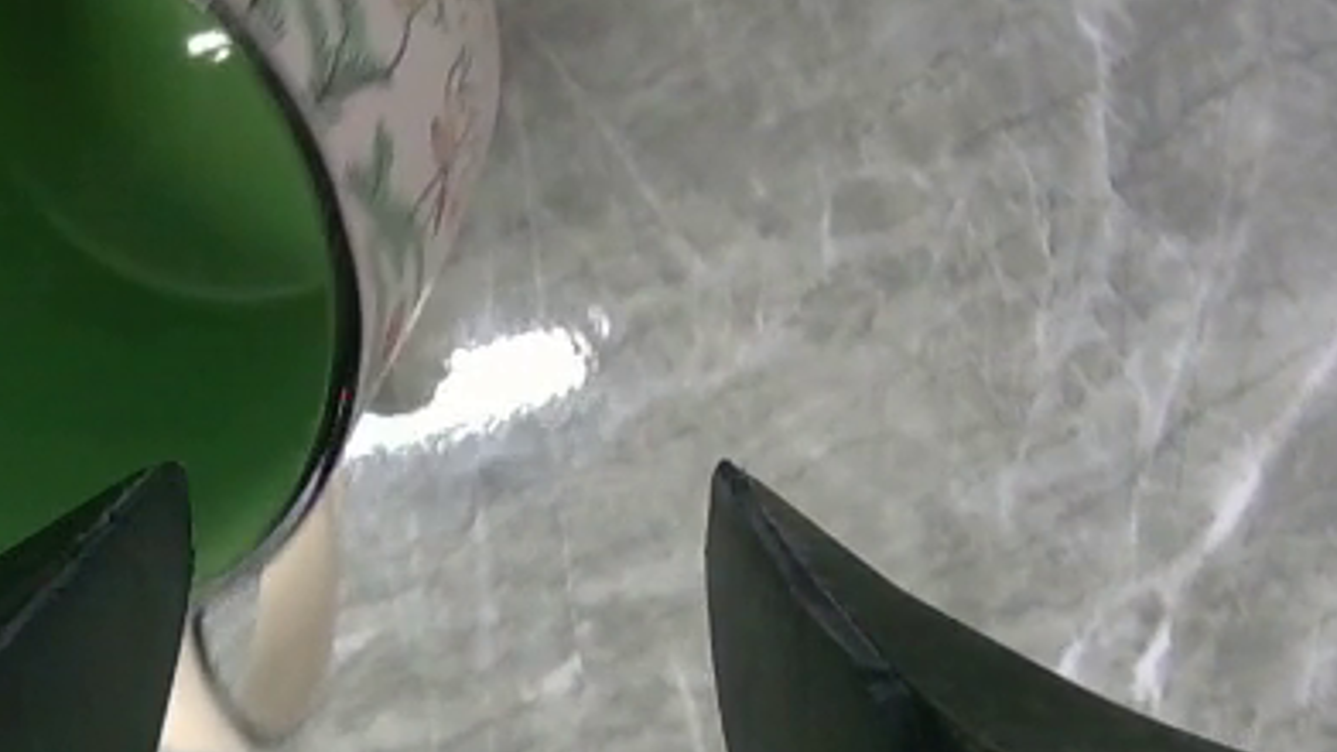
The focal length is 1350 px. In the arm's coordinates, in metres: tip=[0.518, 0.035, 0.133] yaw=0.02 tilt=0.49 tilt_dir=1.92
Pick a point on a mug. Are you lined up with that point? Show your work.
Mug: at (1, 141)
Where the gripper would land: (569, 201)
Error right in the picture ≈ -0.103 m
Error up in the picture ≈ 0.011 m
Picture right, in the arm's axes = (cos(yaw), sin(yaw)) = (cos(0.02), sin(0.02)) = (1.000, 0.020)
Picture up, in the arm's axes = (-sin(yaw), cos(yaw)) = (-0.020, 1.000)
Move = error right × picture right + error up × picture up = -0.103 × (1.000, 0.020) + 0.011 × (-0.020, 1.000) = (-0.103, 0.009) m
Target = tip + move = (0.518, 0.035) + (-0.103, 0.009) = (0.415, 0.044) m
Distance to move = √((-0.103)² + 0.009²) = 0.103 m
Lined up (within 0.02 m)? 0.103 ≥ 0.02, so no
